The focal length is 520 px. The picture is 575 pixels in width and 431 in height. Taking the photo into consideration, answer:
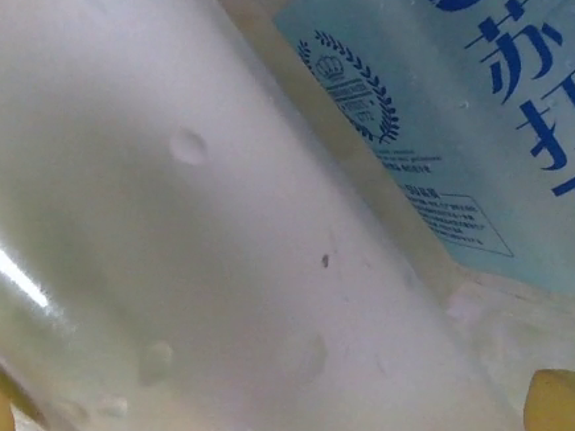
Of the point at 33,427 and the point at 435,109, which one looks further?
the point at 33,427

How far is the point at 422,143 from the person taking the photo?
0.306ft

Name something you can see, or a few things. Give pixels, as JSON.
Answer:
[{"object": "blue-labelled clear bottle", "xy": [492, 81]}, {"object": "frosted clear bottle", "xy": [161, 226]}]

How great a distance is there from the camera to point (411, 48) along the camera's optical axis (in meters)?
0.078

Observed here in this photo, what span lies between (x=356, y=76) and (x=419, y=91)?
0.016 m

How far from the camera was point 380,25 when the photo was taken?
0.079 metres

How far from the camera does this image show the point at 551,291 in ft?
0.324

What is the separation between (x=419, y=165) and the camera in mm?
102

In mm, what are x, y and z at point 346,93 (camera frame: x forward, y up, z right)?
(104, 25, 12)

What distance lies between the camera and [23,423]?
113 mm

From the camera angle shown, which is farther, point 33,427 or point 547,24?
point 33,427

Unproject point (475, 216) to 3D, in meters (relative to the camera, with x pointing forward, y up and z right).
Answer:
(0.099, 0.000, 0.035)

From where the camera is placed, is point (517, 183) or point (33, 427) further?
point (33, 427)

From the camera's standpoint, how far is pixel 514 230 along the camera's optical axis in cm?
9.2

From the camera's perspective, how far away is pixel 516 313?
15.6 centimetres

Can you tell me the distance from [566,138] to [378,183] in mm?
57

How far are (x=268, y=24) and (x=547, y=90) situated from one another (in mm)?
66
